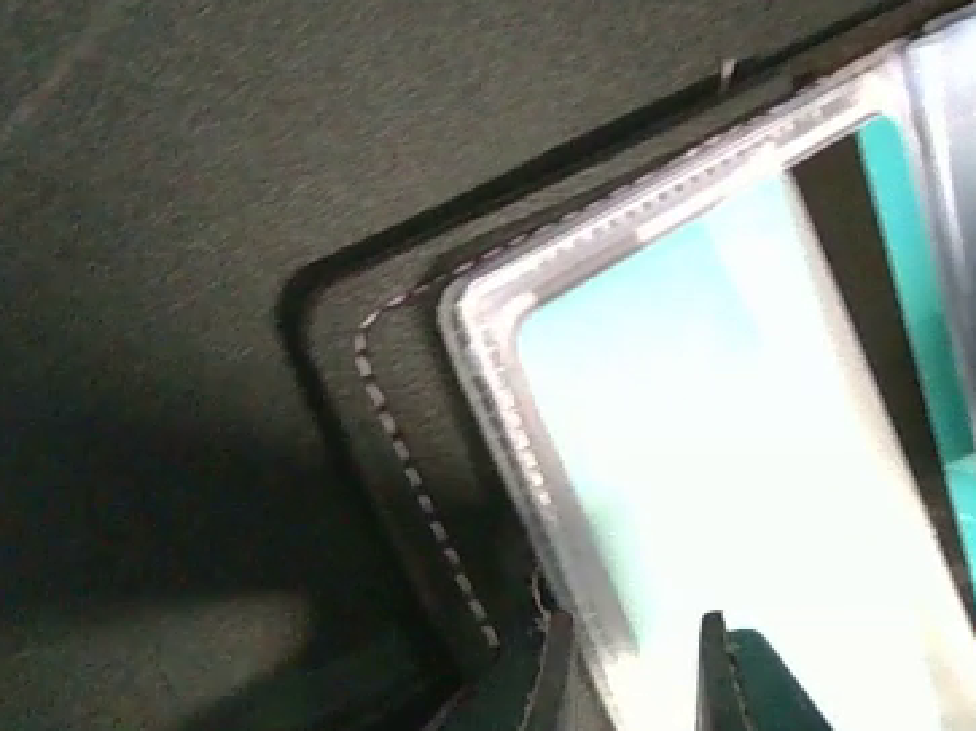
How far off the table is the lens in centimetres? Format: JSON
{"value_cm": 9.1}
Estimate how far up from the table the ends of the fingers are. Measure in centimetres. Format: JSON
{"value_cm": 1.6}
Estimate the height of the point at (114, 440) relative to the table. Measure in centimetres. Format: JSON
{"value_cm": 0.0}
